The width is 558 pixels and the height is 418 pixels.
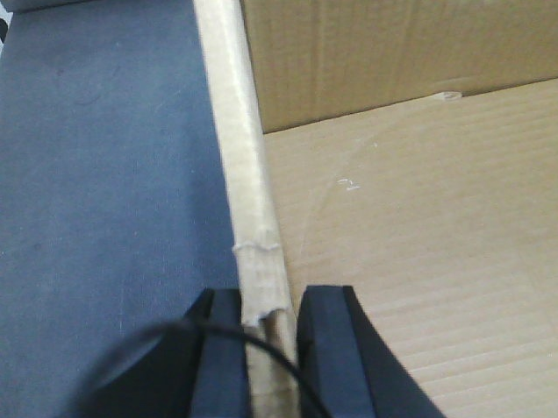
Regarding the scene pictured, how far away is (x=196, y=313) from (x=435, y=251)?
22.8 centimetres

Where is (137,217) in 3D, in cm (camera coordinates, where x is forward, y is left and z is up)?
(53.0, 17.4, -1.1)

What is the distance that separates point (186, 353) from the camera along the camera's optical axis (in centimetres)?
7.9

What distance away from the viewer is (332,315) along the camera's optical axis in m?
0.09

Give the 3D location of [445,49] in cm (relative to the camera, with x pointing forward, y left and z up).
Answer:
(28.6, -11.0, 10.6)

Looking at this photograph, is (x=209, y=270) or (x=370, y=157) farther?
(x=209, y=270)

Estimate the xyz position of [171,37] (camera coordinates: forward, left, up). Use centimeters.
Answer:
(70.8, 17.9, 28.6)

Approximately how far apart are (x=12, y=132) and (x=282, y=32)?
0.54m

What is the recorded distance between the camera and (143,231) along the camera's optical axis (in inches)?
20.34

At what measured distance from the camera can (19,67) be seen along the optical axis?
69.5 cm

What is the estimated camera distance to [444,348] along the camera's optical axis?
0.871ft

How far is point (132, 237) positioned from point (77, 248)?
6.4 cm

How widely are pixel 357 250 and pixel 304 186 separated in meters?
0.06

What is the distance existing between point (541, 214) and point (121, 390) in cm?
30.8

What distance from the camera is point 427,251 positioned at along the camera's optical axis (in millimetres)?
292

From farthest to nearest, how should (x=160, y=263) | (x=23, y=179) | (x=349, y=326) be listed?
(x=23, y=179) → (x=160, y=263) → (x=349, y=326)

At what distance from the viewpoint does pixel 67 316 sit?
1.499 ft

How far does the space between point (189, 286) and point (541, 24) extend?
369mm

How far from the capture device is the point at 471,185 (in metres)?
0.31

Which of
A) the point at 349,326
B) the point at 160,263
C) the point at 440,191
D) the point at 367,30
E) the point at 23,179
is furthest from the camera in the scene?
the point at 23,179

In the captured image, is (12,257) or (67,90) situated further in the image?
(67,90)

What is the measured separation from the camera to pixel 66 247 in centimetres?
51.4

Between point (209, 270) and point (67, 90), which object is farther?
point (67, 90)
